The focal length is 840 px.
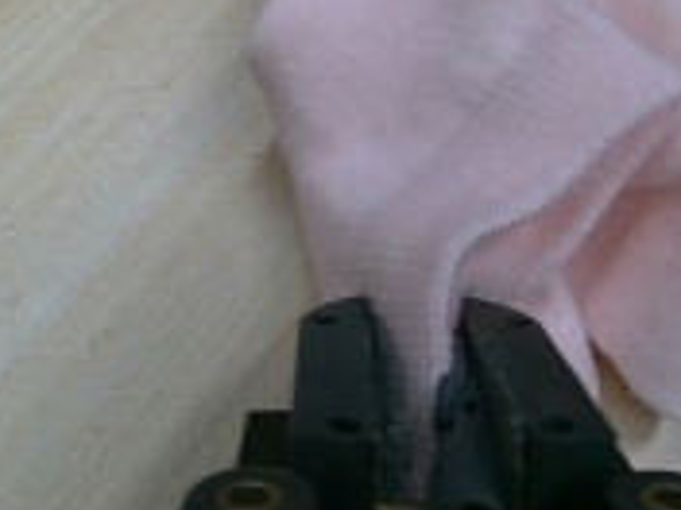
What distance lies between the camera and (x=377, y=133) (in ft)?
0.34

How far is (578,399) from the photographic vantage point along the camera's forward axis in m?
0.08

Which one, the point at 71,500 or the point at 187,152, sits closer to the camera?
the point at 71,500

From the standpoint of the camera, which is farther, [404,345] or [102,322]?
[102,322]

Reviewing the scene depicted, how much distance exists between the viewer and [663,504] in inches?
2.65

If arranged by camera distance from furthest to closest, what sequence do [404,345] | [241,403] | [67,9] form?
[67,9], [241,403], [404,345]

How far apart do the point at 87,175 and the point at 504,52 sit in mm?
65

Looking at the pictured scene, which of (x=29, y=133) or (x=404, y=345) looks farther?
(x=29, y=133)

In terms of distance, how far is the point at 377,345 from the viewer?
3.68 inches

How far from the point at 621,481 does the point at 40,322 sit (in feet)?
0.27

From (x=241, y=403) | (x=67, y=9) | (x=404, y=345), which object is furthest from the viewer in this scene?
(x=67, y=9)

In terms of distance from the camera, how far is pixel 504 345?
0.289 ft

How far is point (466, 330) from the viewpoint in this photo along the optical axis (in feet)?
0.30

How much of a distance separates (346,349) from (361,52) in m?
0.04

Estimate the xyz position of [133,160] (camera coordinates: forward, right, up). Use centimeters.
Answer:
(12.9, -3.1, 1.4)

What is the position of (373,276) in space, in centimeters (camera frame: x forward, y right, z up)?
(9.7, 0.4, -0.3)

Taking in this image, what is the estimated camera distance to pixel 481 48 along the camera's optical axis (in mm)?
100

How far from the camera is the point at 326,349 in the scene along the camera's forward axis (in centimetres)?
8.7

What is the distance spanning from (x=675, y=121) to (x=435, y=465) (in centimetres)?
4.8

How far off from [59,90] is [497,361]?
84mm

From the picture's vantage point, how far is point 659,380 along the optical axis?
0.10m

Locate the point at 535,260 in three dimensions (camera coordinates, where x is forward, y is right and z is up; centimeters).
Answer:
(9.9, 2.3, -0.1)
